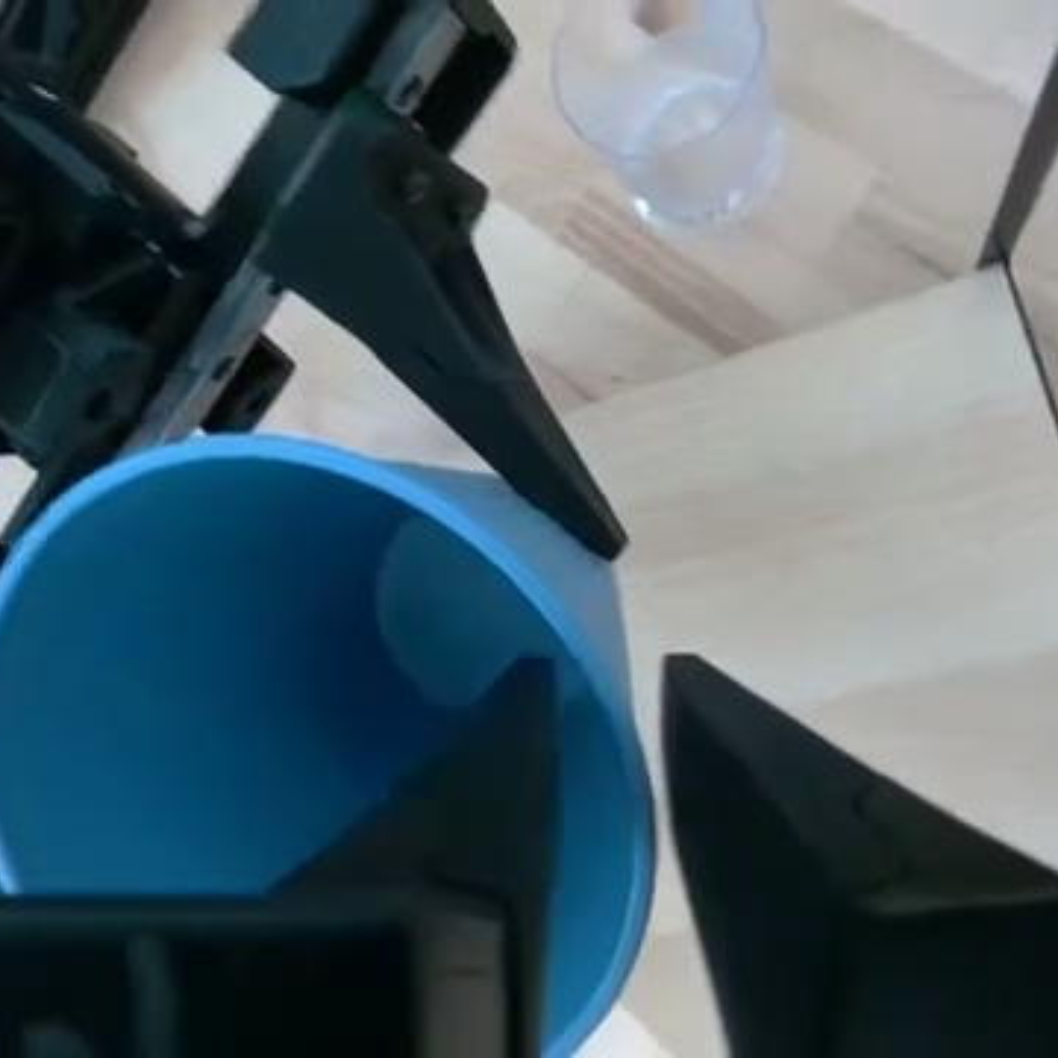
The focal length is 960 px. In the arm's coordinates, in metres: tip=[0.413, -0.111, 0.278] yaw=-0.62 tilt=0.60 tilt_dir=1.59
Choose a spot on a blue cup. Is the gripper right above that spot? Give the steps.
Blue cup: pixel (271, 598)
Going straight down, the gripper lands at: (813, 669)
Offset right in the picture ≈ -0.062 m
Offset up in the picture ≈ 0.015 m
Picture right, in the arm's axes = (cos(yaw), sin(yaw)) = (cos(-0.62), sin(-0.62)) = (0.814, -0.581)
Picture up, in the arm's axes = (-sin(yaw), cos(yaw)) = (0.581, 0.814)
Move = offset right × picture right + offset up × picture up = -0.062 × (0.814, -0.581) + 0.015 × (0.581, 0.814) = (-0.042, 0.048) m
Goal = tip + move = (0.413, -0.111) + (-0.042, 0.048) = (0.371, -0.063) m
Distance to move = √((-0.042)² + 0.048²) = 0.064 m
Lined up (within 0.02 m)? 0.064 ≥ 0.02, so no
